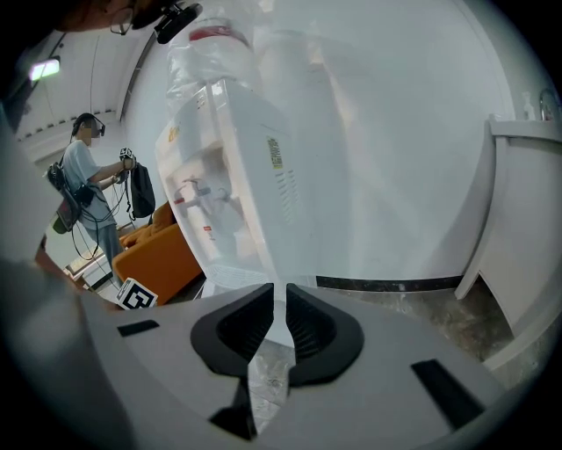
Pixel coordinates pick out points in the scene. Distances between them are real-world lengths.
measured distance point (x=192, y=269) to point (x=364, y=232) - 107 cm
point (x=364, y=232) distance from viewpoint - 48 cm
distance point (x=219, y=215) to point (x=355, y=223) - 47 cm
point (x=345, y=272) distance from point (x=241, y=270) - 50 cm
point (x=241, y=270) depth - 35 cm
